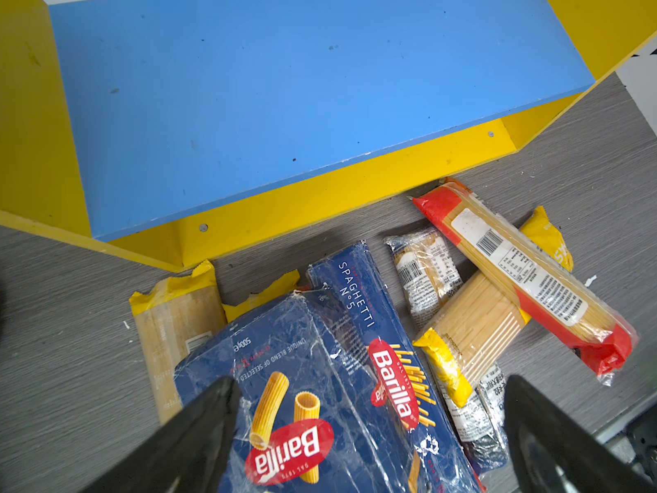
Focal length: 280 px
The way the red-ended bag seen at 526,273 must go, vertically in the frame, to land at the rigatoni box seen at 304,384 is down.
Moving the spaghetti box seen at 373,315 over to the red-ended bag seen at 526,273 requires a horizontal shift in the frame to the right.
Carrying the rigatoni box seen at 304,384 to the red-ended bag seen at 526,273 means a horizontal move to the right in the frame.
